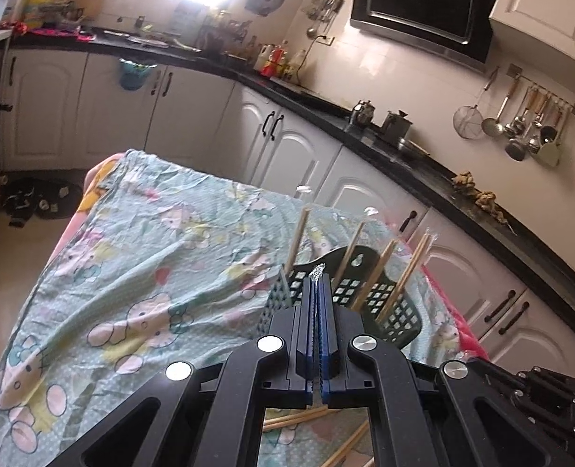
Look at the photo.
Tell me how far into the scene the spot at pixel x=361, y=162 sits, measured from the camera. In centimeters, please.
94.4 cm
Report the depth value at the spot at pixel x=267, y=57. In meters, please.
1.655 m
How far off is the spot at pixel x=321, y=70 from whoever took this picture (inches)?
65.8 in
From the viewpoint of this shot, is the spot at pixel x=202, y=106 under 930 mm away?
nope
